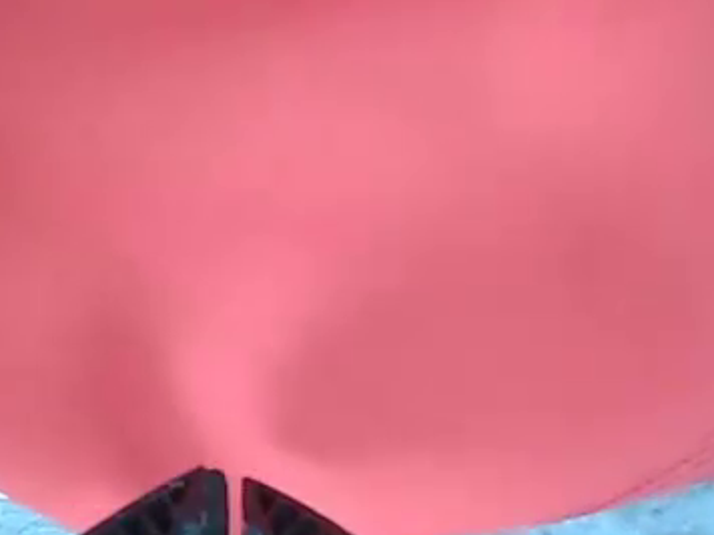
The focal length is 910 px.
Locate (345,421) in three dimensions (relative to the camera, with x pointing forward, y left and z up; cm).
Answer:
(15.6, 0.2, -2.7)

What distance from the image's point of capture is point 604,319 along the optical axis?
153mm

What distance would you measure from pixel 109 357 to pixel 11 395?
0.02 m

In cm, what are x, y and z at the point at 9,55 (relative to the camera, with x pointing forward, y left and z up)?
(13.2, 5.1, 3.1)

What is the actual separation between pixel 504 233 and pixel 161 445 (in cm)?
6.8

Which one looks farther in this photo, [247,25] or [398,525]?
[398,525]

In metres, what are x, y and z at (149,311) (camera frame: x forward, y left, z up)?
(0.149, 0.034, -0.007)

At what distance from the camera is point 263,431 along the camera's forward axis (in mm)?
157

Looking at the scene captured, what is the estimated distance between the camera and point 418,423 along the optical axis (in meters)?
0.16

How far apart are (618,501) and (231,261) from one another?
0.08 meters

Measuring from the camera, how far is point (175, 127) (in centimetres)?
13.7

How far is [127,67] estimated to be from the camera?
0.13 meters

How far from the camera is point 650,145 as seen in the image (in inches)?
5.67

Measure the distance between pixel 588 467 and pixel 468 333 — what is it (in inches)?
1.30

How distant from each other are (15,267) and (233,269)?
36mm

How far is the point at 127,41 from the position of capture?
0.13m

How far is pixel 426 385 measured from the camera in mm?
155

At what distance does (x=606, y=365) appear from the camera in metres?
0.16

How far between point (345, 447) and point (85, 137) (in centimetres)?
6.8
